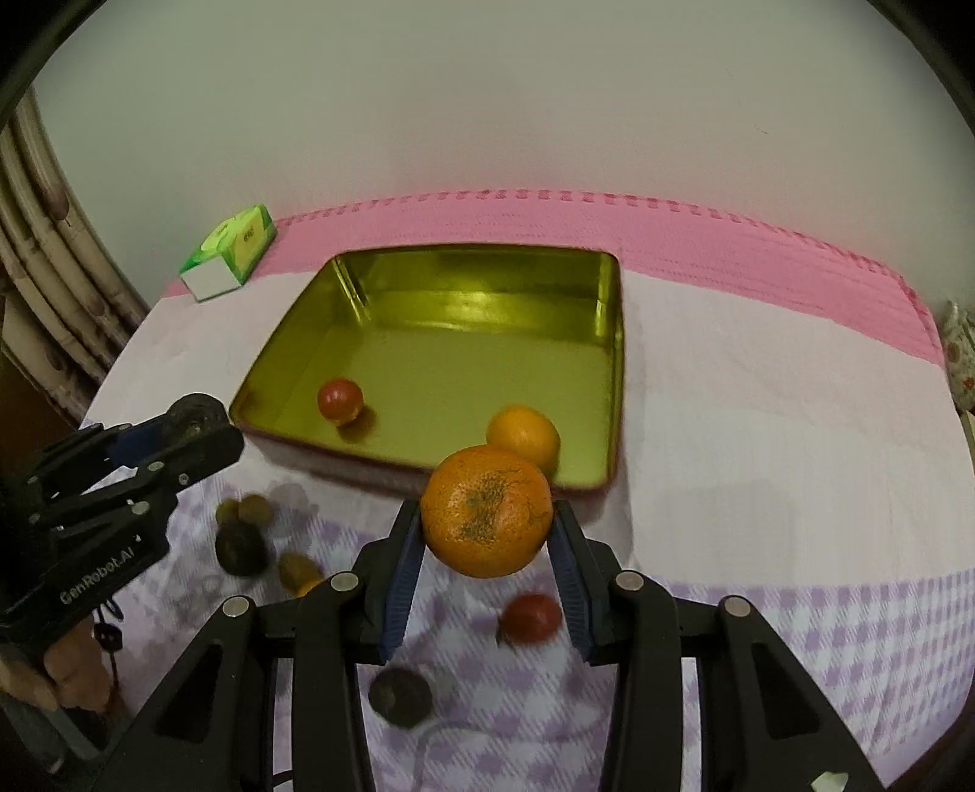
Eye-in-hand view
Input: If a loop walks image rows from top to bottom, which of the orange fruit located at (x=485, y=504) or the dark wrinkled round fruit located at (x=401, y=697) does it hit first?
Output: the orange fruit
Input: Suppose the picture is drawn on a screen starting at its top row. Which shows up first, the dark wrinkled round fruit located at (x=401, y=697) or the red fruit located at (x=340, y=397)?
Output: the red fruit
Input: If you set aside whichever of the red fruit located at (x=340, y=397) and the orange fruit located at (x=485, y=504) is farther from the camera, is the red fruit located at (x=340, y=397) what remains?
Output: no
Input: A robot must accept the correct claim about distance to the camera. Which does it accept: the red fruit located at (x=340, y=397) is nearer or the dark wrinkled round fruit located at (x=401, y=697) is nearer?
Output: the dark wrinkled round fruit is nearer
